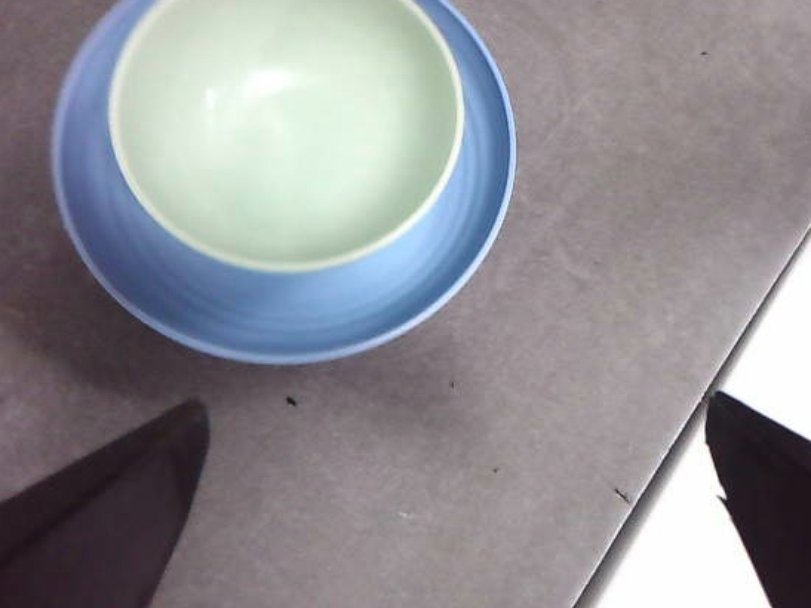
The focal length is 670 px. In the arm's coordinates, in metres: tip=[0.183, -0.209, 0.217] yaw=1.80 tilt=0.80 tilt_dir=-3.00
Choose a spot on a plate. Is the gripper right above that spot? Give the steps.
Plate: pixel (294, 304)
Going straight down, the gripper lands at: (423, 507)
Gap right in the picture ≈ -0.059 m
Gap up in the picture ≈ 0.081 m
Picture right, in the arm's axes = (cos(yaw), sin(yaw)) = (cos(1.80), sin(1.80)) = (-0.227, 0.974)
Picture up, in the arm's axes = (-sin(yaw), cos(yaw)) = (-0.974, -0.227)
Move = gap right · picture right + gap up · picture up = -0.059 · (-0.227, 0.974) + 0.081 · (-0.974, -0.227) = (-0.066, -0.076) m
Target = tip + move = (0.183, -0.209) + (-0.066, -0.076) = (0.117, -0.285) m
Length of the move = √((-0.066)² + (-0.076)²) = 0.101 m
Lined up (within 0.02 m)? 0.101 ≥ 0.02, so no
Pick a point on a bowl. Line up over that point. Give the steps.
Bowl: pixel (288, 111)
Going straight down, the gripper lands at: (423, 507)
Gap right in the picture ≈ -0.068 m
Gap up in the picture ≈ 0.169 m
Picture right, in the arm's axes = (cos(yaw), sin(yaw)) = (cos(1.80), sin(1.80)) = (-0.227, 0.974)
Picture up, in the arm's axes = (-sin(yaw), cos(yaw)) = (-0.974, -0.227)
Move = gap right · picture right + gap up · picture up = -0.068 · (-0.227, 0.974) + 0.169 · (-0.974, -0.227) = (-0.149, -0.105) m
Target = tip + move = (0.183, -0.209) + (-0.149, -0.105) = (0.034, -0.314) m
Length of the move = √((-0.149)² + (-0.105)²) = 0.182 m
Already lined up (within 0.02 m)? 0.182 ≥ 0.02, so no
